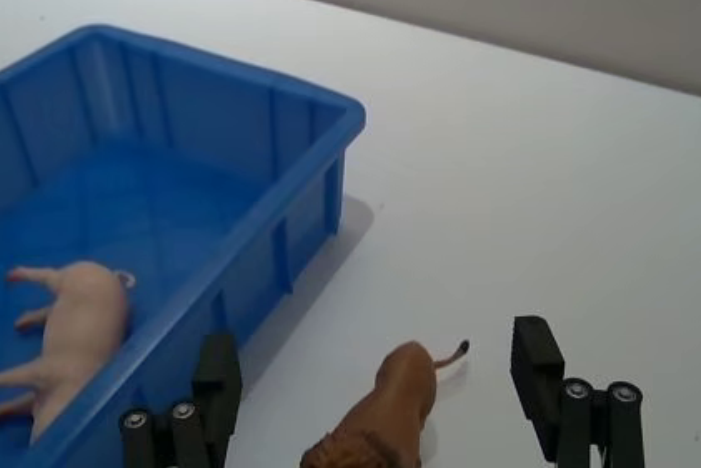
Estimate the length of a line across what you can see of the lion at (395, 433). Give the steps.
Physical size ≈ 2.6 cm
Edges: (358, 402), (421, 455)
Size in pixels = √((421 - 358)² + (455 - 402)²) = 82 px
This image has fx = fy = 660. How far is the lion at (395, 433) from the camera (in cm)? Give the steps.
Distance = focal length · physical size / size in pixels = 660 · 2.6 / 82 = 20.9 cm
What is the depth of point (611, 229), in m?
0.365
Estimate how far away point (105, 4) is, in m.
0.551
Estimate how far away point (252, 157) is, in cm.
36.6
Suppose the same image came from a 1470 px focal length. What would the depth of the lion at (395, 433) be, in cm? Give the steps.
Distance = focal length · physical size / size in pixels = 1470 · 2.6 / 82 = 46.6 cm
